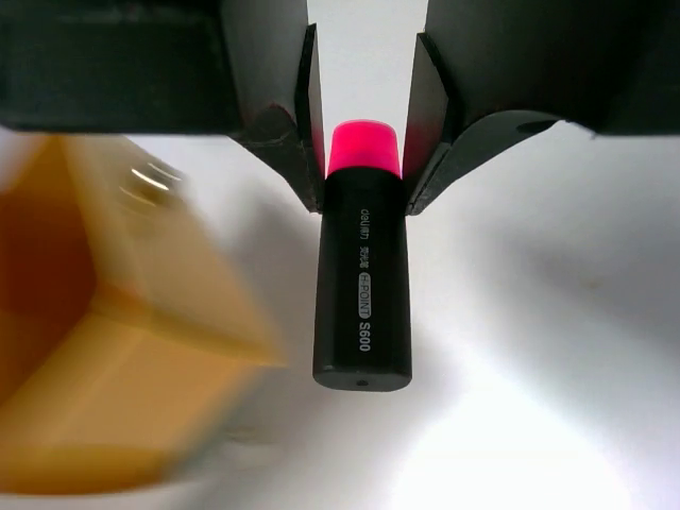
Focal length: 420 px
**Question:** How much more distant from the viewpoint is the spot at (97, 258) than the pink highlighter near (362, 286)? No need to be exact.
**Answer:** 187 millimetres

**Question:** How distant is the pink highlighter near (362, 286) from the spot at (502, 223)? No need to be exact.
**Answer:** 186 millimetres

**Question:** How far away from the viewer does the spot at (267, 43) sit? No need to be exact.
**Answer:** 61 millimetres

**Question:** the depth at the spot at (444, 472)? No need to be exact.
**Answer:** 240 millimetres

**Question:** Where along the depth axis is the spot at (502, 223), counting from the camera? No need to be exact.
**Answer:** 275 millimetres

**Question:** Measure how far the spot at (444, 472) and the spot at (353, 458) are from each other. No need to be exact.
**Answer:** 62 millimetres

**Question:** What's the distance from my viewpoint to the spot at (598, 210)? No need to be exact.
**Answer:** 246 millimetres

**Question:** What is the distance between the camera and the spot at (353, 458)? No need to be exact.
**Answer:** 272 millimetres

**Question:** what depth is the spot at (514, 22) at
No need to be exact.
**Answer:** 61 millimetres

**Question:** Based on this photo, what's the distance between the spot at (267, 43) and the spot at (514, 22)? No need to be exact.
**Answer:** 37 millimetres

